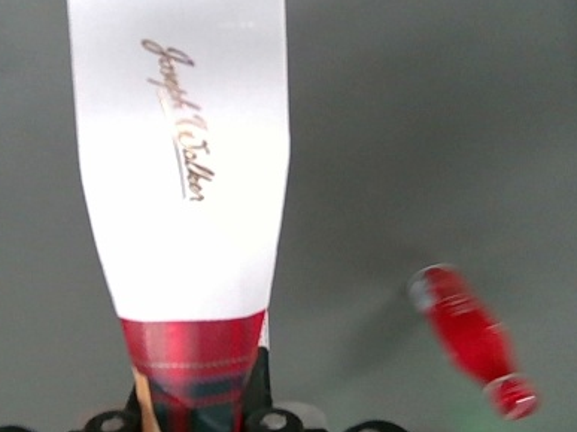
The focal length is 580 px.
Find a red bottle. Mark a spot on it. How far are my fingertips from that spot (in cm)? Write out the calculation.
Where the fingertips would meet: pixel (201, 368), depth ≈ 16.3 cm
Red bottle: pixel (473, 338), depth ≈ 50.7 cm
Forward = object depth − fingertip depth = 50.7 − 16.3 = 34.4 cm
Right of the fingertips ≈ 21.3 cm
Down from the fingertips ≈ 8.4 cm
Total distance = √(forward² + right² + down²) = √(34.4² + 21.3² + 8.4²) = 41.3 cm
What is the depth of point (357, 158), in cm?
56.2
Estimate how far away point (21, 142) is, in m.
0.522
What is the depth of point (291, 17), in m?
0.513
